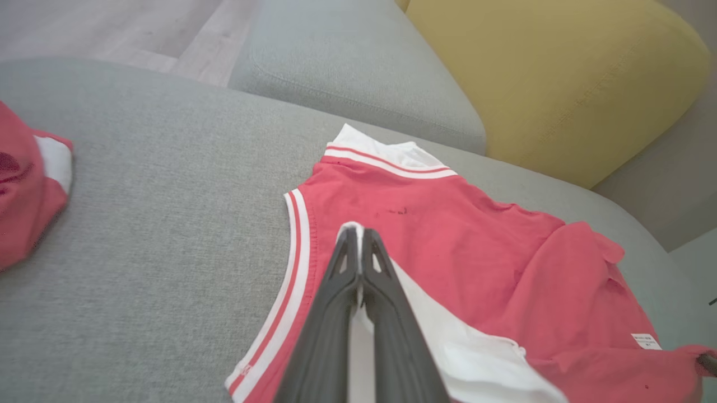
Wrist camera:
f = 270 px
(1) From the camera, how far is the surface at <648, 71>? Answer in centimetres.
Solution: Roughly 46.7 centimeters.
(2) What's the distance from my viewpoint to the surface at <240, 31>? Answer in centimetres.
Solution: Roughly 130.4 centimeters.
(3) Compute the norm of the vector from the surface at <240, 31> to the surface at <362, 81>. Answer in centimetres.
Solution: Roughly 116.4 centimeters.
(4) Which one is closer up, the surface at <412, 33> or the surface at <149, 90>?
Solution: The surface at <149, 90>.
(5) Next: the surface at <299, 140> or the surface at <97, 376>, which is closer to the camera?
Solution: The surface at <97, 376>.
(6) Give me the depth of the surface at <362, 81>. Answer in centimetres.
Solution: Roughly 52.3 centimeters.
